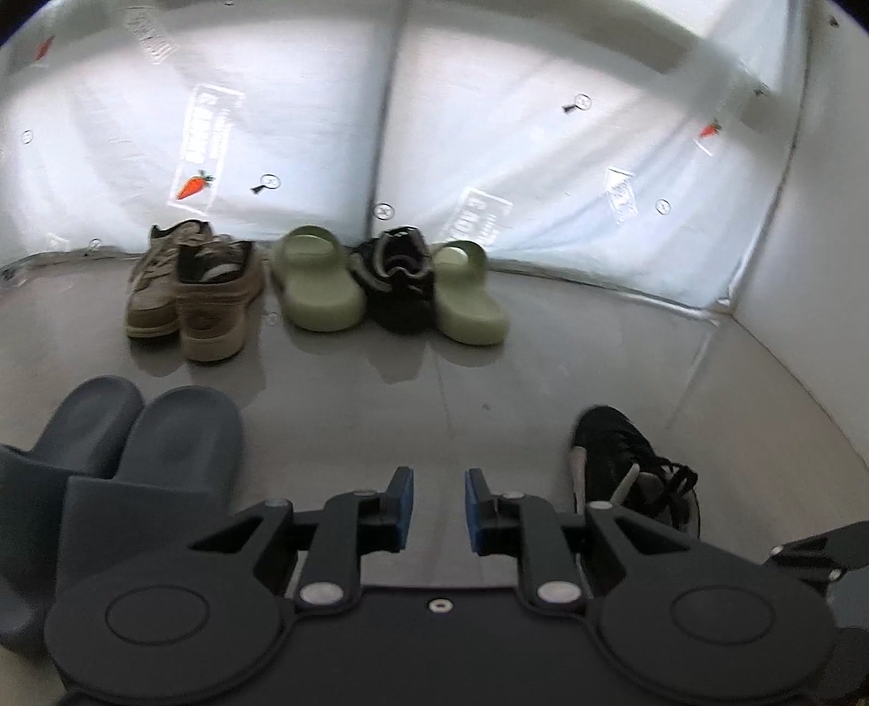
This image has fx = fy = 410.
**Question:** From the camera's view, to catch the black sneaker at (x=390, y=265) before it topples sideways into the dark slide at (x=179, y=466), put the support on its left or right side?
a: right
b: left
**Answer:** b

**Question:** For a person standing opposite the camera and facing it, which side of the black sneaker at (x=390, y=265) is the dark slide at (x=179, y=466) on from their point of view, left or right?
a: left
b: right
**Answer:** b

